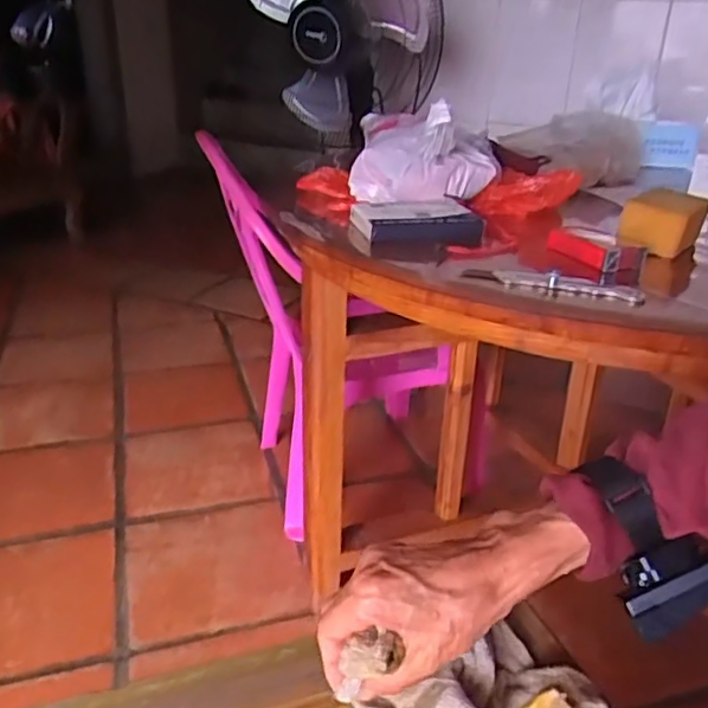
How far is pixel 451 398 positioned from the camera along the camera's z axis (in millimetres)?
1038

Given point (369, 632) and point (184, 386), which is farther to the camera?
point (184, 386)

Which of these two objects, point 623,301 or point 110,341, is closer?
point 623,301

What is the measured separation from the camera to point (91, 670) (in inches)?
38.01

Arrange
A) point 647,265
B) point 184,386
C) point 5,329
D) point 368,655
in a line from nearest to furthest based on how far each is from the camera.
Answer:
point 368,655
point 647,265
point 184,386
point 5,329

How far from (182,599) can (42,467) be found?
0.448m

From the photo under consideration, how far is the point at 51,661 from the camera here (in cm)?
97.4

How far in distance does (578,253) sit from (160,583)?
0.832 metres

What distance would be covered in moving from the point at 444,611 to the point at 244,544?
88.7 centimetres

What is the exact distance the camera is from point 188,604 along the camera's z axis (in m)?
1.086

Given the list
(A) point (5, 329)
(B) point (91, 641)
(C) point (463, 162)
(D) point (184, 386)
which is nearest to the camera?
(C) point (463, 162)

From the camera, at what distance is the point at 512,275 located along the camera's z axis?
2.083ft

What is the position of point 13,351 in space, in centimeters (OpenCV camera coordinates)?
(-94.3, -0.8, 190.2)

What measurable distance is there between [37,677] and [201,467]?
539mm

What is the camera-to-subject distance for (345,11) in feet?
4.735

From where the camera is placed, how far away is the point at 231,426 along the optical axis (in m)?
1.570

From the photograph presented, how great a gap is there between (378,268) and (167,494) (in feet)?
2.877

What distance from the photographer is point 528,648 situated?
1.541 ft

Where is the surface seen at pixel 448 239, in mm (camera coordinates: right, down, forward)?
(103, -125, 747)

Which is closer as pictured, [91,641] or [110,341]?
[91,641]

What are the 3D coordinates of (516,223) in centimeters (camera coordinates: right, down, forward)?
(21.0, -16.9, 88.1)

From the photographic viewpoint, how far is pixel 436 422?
1693 mm

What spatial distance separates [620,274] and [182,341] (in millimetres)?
1637
